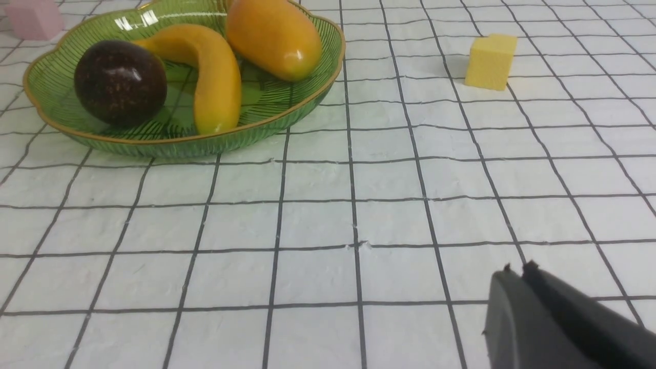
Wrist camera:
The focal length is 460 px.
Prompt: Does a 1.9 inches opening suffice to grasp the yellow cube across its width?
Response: Yes

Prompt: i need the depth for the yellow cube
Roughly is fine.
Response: 15 inches

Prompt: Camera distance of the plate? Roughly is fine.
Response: 15 inches

